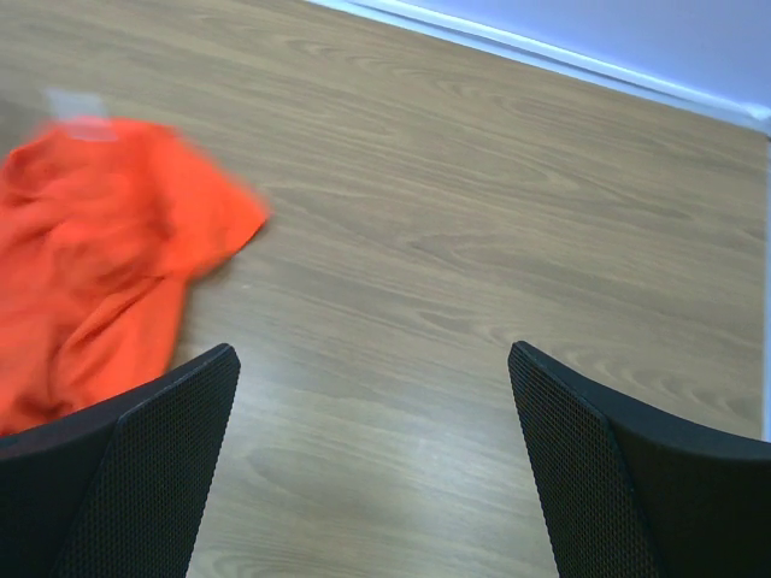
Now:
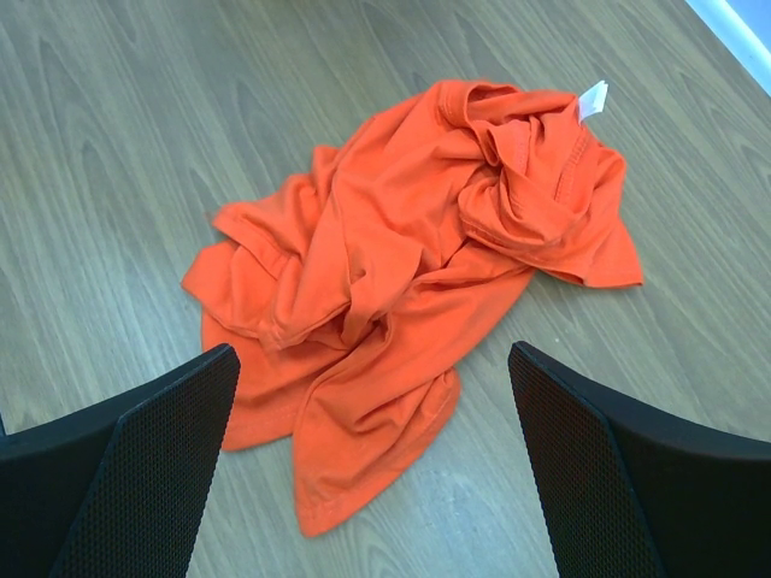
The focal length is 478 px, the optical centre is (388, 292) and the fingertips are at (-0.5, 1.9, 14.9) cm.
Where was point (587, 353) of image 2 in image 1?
[277, 277]
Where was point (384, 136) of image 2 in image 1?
out of view
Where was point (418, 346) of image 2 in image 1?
[113, 392]
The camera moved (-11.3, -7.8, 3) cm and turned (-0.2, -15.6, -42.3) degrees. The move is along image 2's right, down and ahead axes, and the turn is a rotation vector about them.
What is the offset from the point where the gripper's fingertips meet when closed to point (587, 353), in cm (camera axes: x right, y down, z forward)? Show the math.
Same point in image 1: (277, 277)
Lens distortion: small
Corrected for the turn = (277, 277) rotated by (0.2, 15.6, 42.3) degrees = (436, 252)
Parallax in x = 436 − 587 = -151 px
Pixels from centre = 436 − 388 = 48 px
Depth = (focal length × move right − pixels from centre × move ahead) ÷ parallax = (478 × (-11.3) − 48 × 3) ÷ (-151) = (-5401.4 − 144) ÷ (-151) = -5545.4 ÷ (-151) = 36.7 cm
Right of the camera = (x − centre x) × depth ÷ focal length = (587 − 388) × 36.7 ÷ 478 = 15.3 cm
Down from the camera = (y − centre y) × depth ÷ focal length = (353 − 292) × 36.7 ÷ 478 = 4.7 cm
From the fingertips = (right, down, depth) − fingertips = (15.3, 4.7, 36.7) − (-0.5, 1.9, 14.9) = (15.8, 2.8, 21.8) cm
Between the fingers? no
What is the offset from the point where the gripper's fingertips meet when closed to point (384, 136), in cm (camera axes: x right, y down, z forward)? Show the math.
Same point in image 1: out of view, so can't triangulate
Estimated depth ≈ 37.0 cm
Right of the camera = (x − centre x) × depth ÷ focal length = (384 − 388) × 37.0 ÷ 478 = -0.3 cm
Down from the camera = (y − centre y) × depth ÷ focal length = (136 − 292) × 37.0 ÷ 478 = -12.1 cm
From the fingertips = (right, down, depth) − fingertips = (-0.3, -12.1, 37.0) − (-0.5, 1.9, 14.9) = (0.2, -14.0, 22.1) cm
Between the fingers? no
